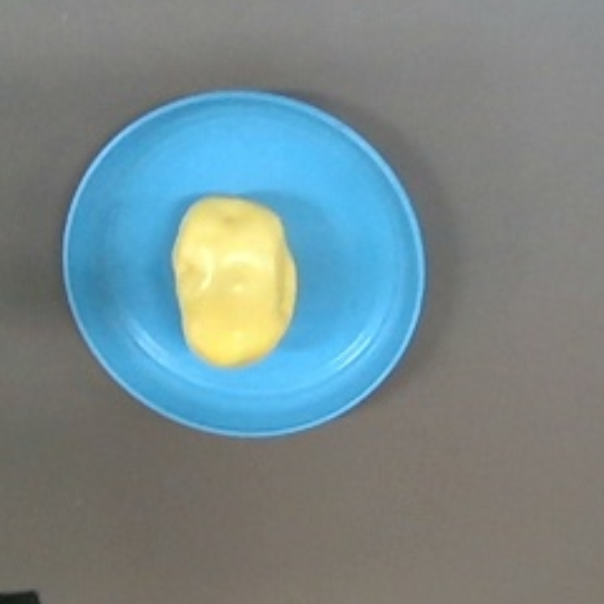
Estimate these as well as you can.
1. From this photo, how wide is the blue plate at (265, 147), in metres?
That'd be about 0.199 m.
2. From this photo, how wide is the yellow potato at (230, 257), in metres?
That'd be about 0.062 m.
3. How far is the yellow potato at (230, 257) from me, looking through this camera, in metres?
0.499 m from the camera.
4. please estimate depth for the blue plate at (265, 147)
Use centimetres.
It's about 53.1 cm away.
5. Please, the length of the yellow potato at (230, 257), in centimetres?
That's around 9.0 cm.
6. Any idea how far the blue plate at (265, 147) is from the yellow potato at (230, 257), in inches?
That's roughly 2.7 in.
